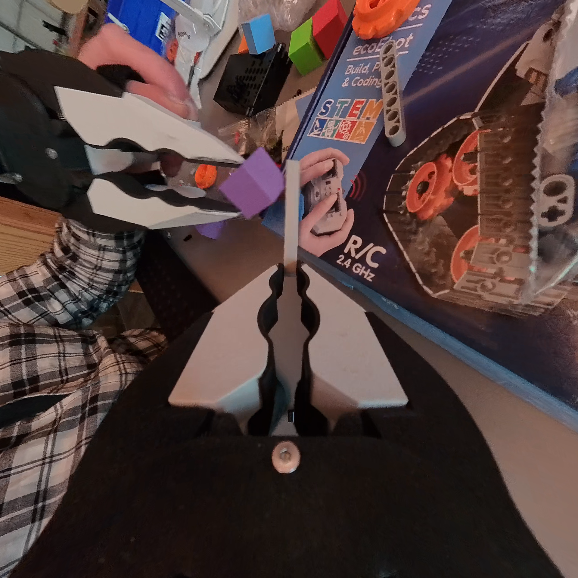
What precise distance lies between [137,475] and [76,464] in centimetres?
26.9

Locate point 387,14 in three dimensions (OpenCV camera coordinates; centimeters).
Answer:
(5.0, -14.0, 12.3)

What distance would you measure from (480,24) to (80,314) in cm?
53.9

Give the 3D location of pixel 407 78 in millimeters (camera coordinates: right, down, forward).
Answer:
(60, -106, 122)

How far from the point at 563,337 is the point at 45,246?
1006mm

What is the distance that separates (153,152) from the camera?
134 millimetres

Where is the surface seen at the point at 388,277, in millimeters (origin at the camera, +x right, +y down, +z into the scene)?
(47, -5, 115)

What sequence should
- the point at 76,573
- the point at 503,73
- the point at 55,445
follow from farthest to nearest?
the point at 55,445, the point at 503,73, the point at 76,573

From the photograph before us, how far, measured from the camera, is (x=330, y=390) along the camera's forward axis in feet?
0.221

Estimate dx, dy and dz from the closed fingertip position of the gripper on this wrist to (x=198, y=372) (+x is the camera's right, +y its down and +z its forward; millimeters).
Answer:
(-27, 39, -82)

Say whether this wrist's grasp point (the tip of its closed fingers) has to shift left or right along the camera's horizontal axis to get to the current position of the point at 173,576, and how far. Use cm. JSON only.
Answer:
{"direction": "left", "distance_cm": 1.8}

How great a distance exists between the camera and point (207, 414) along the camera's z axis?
0.061 m

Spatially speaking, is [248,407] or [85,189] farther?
[85,189]

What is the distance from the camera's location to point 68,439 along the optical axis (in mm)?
238

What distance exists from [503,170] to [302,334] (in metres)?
0.164

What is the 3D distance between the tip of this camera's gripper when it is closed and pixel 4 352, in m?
0.362

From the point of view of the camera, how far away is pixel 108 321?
98.85 inches

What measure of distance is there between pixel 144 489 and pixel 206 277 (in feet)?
0.980

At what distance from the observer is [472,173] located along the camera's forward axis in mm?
98

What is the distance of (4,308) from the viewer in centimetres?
32.6

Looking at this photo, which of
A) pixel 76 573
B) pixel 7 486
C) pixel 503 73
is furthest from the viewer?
pixel 7 486

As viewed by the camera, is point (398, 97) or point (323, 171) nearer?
point (398, 97)

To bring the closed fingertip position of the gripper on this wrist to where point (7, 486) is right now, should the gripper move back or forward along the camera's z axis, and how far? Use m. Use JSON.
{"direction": "forward", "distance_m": 0.049}

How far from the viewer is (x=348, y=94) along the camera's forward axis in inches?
5.70

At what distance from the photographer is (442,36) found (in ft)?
0.374

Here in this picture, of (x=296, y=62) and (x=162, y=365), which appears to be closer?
(x=162, y=365)

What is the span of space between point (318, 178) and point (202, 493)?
6.05 inches
